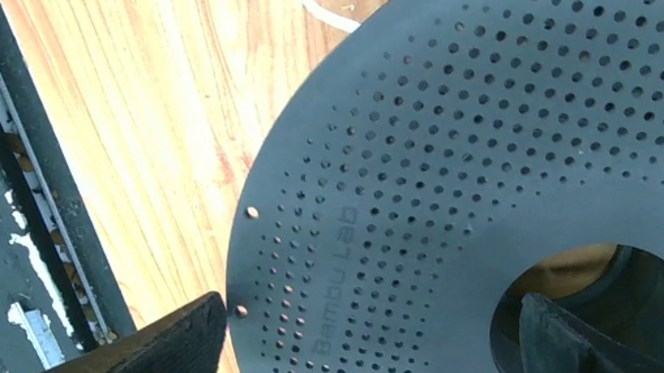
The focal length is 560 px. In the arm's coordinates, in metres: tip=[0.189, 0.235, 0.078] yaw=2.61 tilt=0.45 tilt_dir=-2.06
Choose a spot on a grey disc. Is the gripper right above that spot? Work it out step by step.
Grey disc: pixel (656, 86)
Spot straight below the gripper: (374, 306)
Gap right in the image ≈ 0.063 m
Gap up in the image ≈ 0.059 m
Image right, in the arm's axes = (cos(yaw), sin(yaw)) = (cos(2.61), sin(2.61)) = (-0.862, 0.507)
Image up, in the arm's axes = (-sin(yaw), cos(yaw)) = (-0.507, -0.862)
Move = gap right × image right + gap up × image up = 0.063 × (-0.862, 0.507) + 0.059 × (-0.507, -0.862) = (-0.084, -0.019) m
Goal = tip + move = (0.189, 0.235) + (-0.084, -0.019) = (0.105, 0.216) m
Distance to move = √((-0.084)² + (-0.019)²) = 0.086 m
Lined up (within 0.02 m)? 0.086 ≥ 0.02, so no
